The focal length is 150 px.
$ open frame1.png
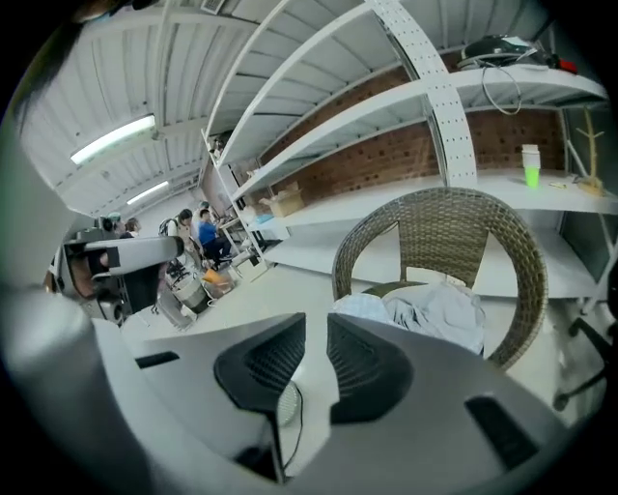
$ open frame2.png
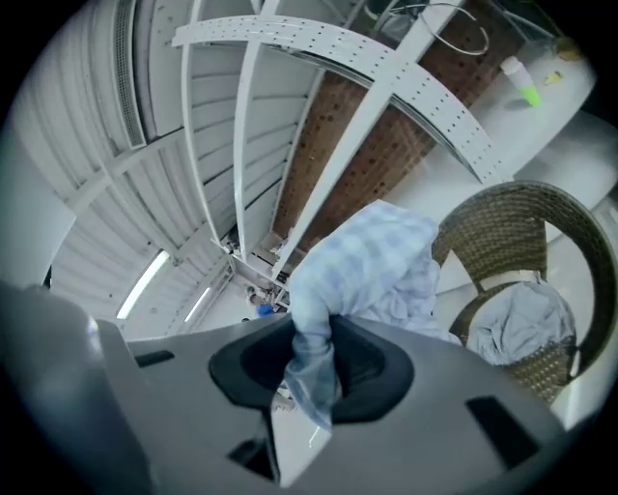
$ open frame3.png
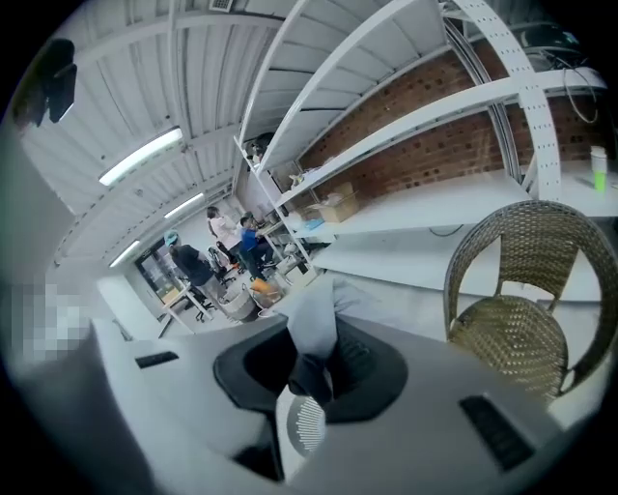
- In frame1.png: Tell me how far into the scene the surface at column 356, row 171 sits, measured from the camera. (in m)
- Roughly 1.18 m.
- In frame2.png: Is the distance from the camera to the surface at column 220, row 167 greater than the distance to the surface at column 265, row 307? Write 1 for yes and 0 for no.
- 0
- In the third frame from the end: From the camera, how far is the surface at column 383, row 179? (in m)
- It's about 1.06 m away.
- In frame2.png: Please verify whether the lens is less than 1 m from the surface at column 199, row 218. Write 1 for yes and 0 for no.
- 0
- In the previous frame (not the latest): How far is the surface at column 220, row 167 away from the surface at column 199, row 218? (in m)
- Just about 2.08 m.
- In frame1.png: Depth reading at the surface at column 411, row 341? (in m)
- I'd estimate 0.07 m.
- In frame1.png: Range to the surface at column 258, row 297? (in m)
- 1.39 m.
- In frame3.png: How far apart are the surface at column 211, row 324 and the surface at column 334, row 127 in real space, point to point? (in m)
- About 3.41 m.
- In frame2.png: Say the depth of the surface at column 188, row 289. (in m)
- Its depth is about 3.26 m.
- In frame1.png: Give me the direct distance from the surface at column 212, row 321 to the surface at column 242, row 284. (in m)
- I get 0.62 m.
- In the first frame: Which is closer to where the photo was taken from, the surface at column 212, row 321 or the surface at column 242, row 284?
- Looks like the surface at column 212, row 321.
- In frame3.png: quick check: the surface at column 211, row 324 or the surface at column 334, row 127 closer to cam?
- The surface at column 334, row 127.
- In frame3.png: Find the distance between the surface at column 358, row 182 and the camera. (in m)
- It's roughly 1.42 m from the lens.
